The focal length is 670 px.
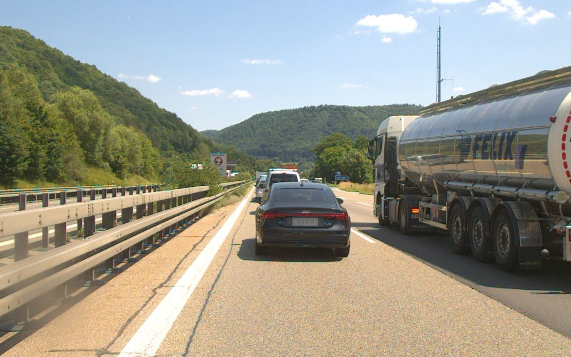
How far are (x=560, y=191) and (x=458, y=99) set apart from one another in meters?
7.29

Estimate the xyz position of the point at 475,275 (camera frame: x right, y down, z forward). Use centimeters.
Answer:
(305, 149, 1077)

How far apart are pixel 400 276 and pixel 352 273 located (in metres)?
0.77

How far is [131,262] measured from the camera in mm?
11717

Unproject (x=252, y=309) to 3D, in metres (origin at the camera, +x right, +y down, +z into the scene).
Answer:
(-0.39, 1.46, 7.79)

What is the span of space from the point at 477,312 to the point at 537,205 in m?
3.87

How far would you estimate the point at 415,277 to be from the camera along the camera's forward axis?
34.3 feet

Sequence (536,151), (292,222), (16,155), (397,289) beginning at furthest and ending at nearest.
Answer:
(16,155) > (292,222) > (536,151) > (397,289)

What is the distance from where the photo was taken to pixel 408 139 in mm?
19733

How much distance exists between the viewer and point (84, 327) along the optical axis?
6.65 meters

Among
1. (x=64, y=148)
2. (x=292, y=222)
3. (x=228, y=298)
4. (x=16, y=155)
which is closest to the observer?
(x=228, y=298)

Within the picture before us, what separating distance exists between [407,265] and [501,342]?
5.66m

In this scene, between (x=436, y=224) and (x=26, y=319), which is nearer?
(x=26, y=319)

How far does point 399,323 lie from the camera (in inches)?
282

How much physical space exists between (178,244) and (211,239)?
1.40 m

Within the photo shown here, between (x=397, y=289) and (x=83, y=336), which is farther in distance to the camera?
(x=397, y=289)

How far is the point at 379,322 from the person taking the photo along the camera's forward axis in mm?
7152

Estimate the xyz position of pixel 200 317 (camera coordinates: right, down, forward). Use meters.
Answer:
(-0.93, 1.44, 7.28)

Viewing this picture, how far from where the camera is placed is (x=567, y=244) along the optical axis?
11.1 metres

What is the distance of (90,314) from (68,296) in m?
0.93

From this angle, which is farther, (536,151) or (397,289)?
(536,151)

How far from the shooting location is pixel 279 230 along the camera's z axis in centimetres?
1195

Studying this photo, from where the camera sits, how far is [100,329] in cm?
659
